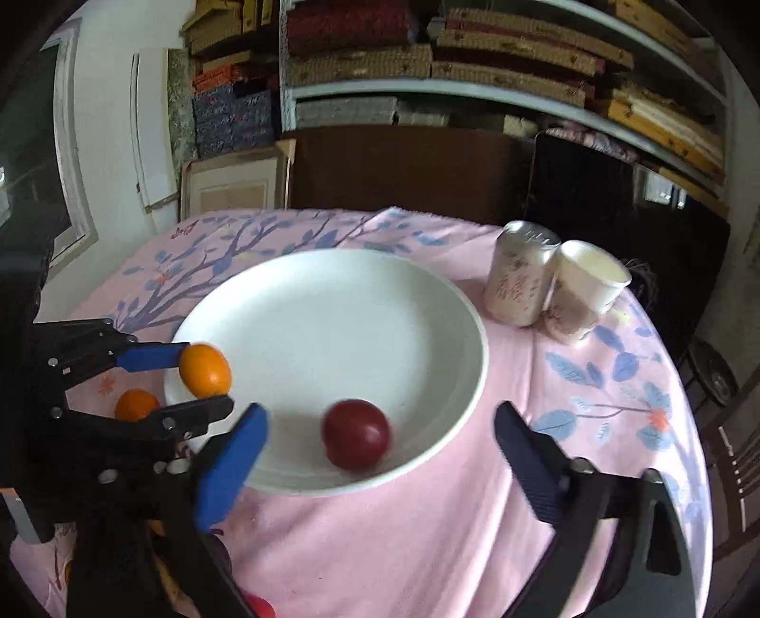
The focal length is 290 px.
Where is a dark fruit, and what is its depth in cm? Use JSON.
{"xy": [355, 428], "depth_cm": 14.8}
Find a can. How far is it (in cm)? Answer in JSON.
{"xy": [523, 265], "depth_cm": 22.9}
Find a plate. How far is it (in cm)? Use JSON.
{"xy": [309, 331], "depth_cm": 25.5}
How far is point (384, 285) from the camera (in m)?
0.292
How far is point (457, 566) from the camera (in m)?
0.117
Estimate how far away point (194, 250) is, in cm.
39.6
